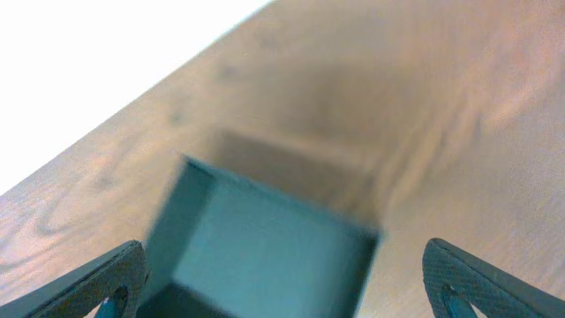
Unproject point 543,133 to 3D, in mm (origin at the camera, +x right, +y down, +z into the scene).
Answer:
(268, -24, 288)

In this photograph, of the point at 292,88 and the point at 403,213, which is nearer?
the point at 403,213

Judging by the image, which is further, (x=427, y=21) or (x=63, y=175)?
(x=63, y=175)

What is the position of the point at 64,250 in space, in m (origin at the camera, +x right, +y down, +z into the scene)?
(-0.288, 0.124, 0.379)

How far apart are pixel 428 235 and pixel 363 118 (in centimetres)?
14.5

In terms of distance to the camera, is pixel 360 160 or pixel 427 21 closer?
pixel 360 160

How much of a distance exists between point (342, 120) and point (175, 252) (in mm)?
251

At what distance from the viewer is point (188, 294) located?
32.0 centimetres

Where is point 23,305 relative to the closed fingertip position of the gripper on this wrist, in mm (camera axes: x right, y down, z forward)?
(-53, -4, -36)

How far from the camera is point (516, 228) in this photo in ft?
0.875

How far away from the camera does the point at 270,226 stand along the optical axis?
1.063ft

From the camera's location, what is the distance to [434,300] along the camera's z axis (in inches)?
3.43

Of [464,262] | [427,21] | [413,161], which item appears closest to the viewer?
[464,262]

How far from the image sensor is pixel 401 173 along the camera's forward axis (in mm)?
309

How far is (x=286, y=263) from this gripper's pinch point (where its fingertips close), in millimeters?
226

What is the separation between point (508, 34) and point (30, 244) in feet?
2.213

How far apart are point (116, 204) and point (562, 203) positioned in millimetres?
498

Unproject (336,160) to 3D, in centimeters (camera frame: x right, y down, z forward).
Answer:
(6.6, 0.3, 33.2)

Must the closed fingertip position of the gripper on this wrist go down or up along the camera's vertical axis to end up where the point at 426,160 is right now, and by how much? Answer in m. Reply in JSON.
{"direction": "up", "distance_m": 0.032}

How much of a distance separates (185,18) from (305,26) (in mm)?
170

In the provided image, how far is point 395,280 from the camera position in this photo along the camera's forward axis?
10.89 inches

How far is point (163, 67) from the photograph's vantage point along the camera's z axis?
17.34 inches

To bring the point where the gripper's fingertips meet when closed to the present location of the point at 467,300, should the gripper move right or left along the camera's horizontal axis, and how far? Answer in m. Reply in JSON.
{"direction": "right", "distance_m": 0.049}

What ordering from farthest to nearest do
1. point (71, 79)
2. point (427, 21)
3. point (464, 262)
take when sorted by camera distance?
point (71, 79) → point (427, 21) → point (464, 262)

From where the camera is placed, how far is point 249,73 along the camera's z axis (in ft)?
1.327

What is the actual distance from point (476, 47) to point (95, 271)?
0.416 m

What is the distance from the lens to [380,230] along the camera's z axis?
29.5 centimetres
